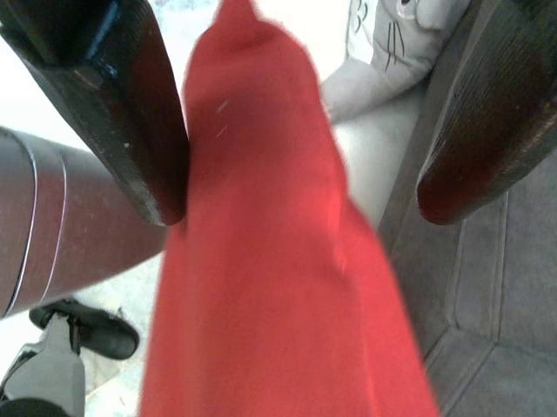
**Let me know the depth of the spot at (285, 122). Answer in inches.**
3.2 in

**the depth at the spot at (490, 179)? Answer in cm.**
7.3 cm

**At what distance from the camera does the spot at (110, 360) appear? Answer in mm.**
607 mm

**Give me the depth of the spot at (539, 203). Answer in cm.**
31.3 cm

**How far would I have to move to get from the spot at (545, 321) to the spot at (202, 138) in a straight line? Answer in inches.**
14.0 in

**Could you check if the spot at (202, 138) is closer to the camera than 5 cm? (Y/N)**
N

